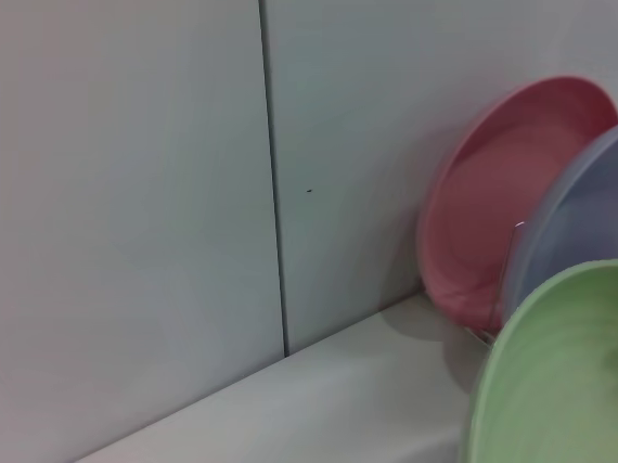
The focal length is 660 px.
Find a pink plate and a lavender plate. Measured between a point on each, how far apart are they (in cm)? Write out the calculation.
Pink plate: pixel (502, 192), depth ≈ 49.6 cm
Lavender plate: pixel (589, 215), depth ≈ 43.6 cm
Difference across the image ≈ 4.0 cm
Depth difference = 49.6 - 43.6 = 6.0 cm
Total distance = sqrt(difference across the image^2 + depth difference^2) = sqrt(4.0^2 + 6.0^2) = 7.2 cm
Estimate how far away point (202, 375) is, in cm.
46.3
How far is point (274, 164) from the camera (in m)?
0.418
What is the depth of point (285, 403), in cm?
46.3
